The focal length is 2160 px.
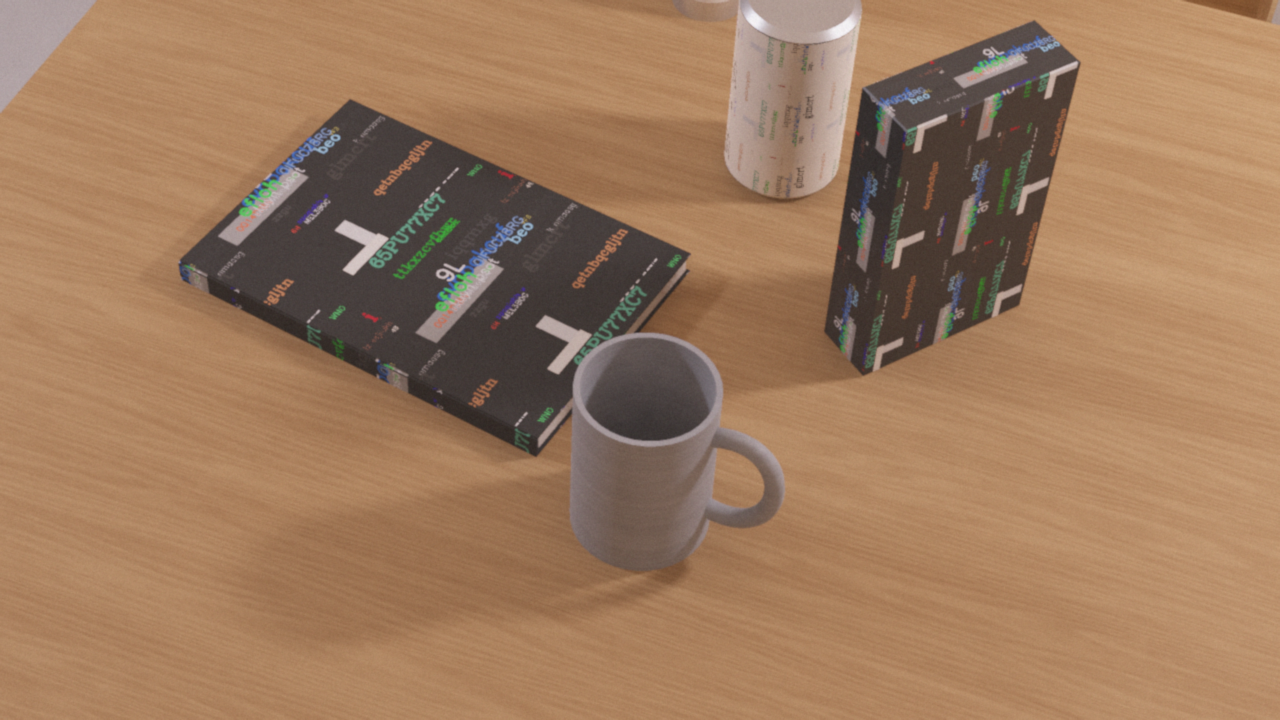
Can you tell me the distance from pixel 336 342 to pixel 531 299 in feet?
0.348

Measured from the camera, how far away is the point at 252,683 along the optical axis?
100.2 centimetres

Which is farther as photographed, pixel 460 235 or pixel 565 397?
pixel 460 235

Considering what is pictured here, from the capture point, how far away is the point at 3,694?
3.256 feet

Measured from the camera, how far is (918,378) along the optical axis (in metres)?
1.144

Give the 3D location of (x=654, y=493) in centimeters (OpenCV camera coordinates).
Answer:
(0.7, 6.2, 100.8)

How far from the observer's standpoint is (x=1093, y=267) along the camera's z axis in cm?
120.5

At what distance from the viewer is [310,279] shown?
1.154 meters

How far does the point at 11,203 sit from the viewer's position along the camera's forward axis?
3.946 ft

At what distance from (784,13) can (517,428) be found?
0.872 ft

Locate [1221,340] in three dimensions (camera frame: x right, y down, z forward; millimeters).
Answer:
(316, -11, 1172)

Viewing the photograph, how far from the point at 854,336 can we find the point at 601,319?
0.439 ft

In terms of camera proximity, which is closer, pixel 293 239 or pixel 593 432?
pixel 593 432

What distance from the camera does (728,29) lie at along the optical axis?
132.8 centimetres

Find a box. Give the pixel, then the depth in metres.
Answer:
(947, 193), 1.067 metres

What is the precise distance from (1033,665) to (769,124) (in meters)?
0.338

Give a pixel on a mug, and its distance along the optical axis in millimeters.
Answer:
(654, 481), 1001 millimeters

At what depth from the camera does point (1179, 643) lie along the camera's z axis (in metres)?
1.038

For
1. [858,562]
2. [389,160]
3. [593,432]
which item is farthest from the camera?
[389,160]
